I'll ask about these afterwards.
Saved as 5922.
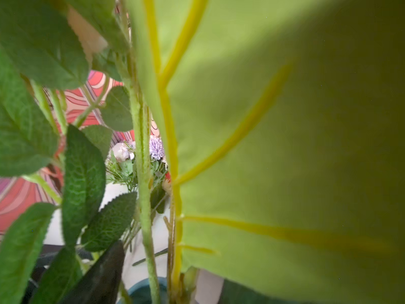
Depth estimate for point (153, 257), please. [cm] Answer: 8.4cm
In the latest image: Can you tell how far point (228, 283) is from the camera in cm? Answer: 6.9cm
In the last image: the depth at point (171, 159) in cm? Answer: 5.9cm
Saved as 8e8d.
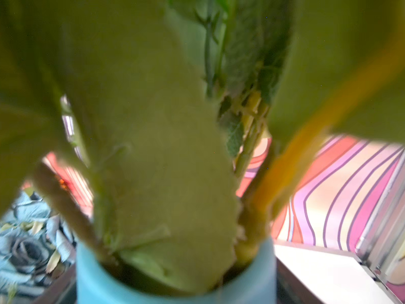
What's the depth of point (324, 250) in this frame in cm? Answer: 38.6cm
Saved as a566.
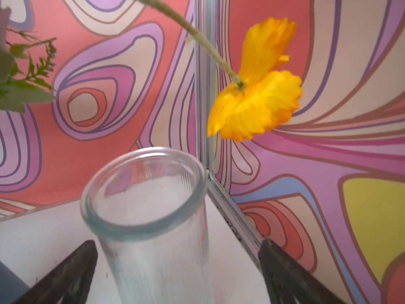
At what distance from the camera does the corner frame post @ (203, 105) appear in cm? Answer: 40.5cm
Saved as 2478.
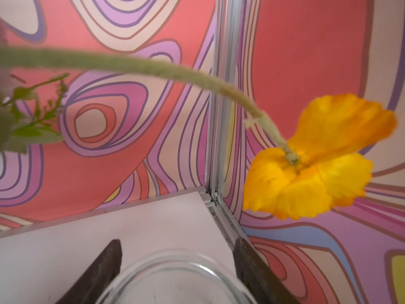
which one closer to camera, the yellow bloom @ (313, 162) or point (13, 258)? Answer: The yellow bloom @ (313, 162)
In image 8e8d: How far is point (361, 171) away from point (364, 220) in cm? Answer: 10.1cm
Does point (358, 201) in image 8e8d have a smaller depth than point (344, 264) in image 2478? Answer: No
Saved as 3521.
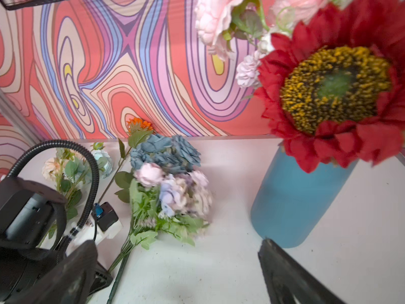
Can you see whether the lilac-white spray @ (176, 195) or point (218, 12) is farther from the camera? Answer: The lilac-white spray @ (176, 195)
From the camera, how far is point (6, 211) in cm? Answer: 15.5cm
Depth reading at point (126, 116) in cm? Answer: 55.5cm
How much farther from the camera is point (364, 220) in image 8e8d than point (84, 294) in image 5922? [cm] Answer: 33.9cm
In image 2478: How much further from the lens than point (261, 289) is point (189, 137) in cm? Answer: 32.7cm
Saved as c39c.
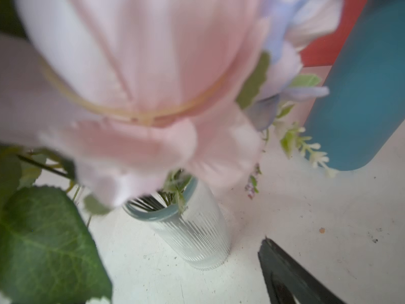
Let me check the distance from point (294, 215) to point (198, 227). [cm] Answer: 19.1cm
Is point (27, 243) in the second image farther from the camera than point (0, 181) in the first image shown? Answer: No
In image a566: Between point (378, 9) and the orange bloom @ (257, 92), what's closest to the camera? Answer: The orange bloom @ (257, 92)
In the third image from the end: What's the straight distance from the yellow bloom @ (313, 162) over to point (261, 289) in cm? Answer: 6.2cm
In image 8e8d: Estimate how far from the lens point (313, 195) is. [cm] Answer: 38.0cm
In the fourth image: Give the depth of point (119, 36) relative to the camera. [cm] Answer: 27.1cm
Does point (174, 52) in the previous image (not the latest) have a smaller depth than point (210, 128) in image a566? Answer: No
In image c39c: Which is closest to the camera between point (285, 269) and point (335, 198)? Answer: Point (285, 269)
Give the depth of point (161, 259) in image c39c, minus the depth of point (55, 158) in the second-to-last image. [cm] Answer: -19.8cm
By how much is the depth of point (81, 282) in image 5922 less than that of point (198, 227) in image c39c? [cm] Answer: 9.8cm
